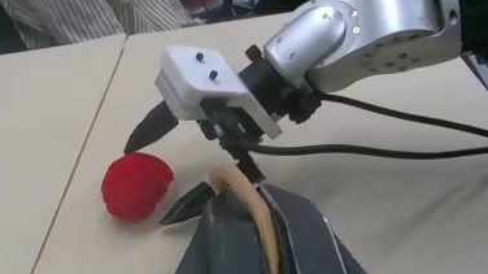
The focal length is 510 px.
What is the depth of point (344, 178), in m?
0.41
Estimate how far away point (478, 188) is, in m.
0.38
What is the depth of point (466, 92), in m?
0.48
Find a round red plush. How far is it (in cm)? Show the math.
Pixel: (136, 179)
Opposite edges: (118, 218), (150, 154)
Size in pixels = √((150 − 118)² + (218 − 154)²) = 72 px
True size ≈ 6.0 cm
Depth = focal length × true size ÷ size in pixels = 510 × 6.0 ÷ 72 = 42.5 cm
